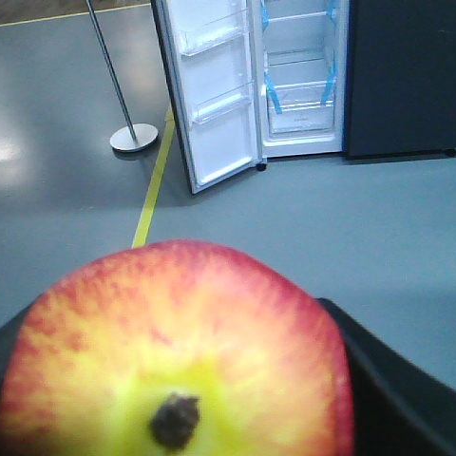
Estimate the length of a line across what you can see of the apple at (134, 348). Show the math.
Actual span ≈ 6.2 cm
Edges: (14, 348), (343, 348)
Span in pixels = 343 − 14 = 329 px
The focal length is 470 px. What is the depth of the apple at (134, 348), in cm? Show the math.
Distance = focal length × actual span ÷ span in pixels = 470 × 6.2 ÷ 329 = 8.9 cm
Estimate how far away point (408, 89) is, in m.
1.838
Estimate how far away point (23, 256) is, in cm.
198.8
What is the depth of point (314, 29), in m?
2.223
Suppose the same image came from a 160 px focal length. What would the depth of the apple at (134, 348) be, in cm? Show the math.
Distance = focal length × actual span ÷ span in pixels = 160 × 6.2 ÷ 329 = 3.0 cm
